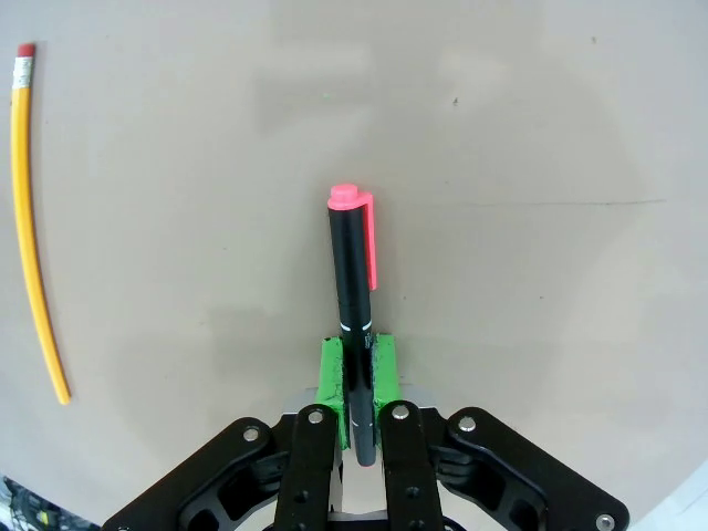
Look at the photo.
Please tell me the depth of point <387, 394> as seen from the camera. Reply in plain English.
I'd estimate 0.114 meters.
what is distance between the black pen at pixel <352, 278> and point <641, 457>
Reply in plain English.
It's about 0.236 meters.
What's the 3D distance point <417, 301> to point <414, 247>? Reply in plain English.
roughly 0.021 meters
